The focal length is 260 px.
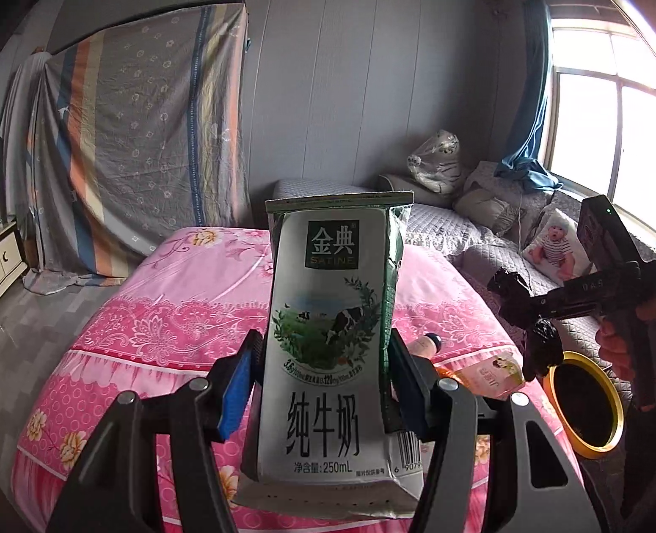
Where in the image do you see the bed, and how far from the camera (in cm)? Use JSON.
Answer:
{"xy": [164, 314], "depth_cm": 32.9}

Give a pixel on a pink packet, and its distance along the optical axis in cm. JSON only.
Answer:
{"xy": [490, 373], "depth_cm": 26.8}

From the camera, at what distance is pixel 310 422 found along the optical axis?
3.21 inches

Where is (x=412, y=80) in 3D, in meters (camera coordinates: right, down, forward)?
(0.690, -1.499, 1.624)

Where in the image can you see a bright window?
(600,119)

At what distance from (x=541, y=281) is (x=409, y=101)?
164.8 centimetres

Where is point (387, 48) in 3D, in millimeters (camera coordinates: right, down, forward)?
(470, -1693, 1455)

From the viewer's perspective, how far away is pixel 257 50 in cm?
130.5

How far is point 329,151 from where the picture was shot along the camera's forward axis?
5.957 feet

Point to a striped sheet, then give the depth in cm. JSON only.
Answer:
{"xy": [134, 153], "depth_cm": 102.8}

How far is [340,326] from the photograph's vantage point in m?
0.101

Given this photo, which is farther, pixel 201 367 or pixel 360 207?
pixel 201 367

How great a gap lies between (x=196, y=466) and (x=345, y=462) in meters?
0.053

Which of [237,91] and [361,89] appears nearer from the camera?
[237,91]

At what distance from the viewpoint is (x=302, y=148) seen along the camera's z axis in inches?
69.41

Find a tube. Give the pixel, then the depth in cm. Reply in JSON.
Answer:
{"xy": [426, 343], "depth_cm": 32.3}

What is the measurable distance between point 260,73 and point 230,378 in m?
1.968

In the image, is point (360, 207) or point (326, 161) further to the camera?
point (326, 161)

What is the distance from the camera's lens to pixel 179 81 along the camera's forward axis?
0.917 m

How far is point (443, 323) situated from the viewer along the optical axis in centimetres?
39.5

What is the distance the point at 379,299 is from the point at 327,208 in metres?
0.054

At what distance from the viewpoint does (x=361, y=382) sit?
0.299 ft

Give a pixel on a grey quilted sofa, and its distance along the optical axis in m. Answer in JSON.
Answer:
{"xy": [460, 221], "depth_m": 1.569}
